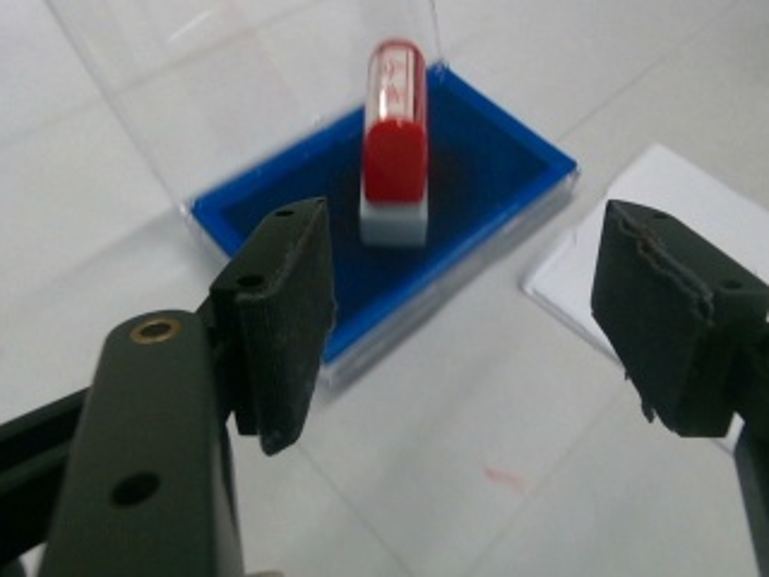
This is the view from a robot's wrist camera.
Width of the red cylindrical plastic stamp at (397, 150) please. Around 20 mm
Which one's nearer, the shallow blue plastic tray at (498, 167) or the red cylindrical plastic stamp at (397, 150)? The red cylindrical plastic stamp
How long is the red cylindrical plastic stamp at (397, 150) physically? Around 70 mm
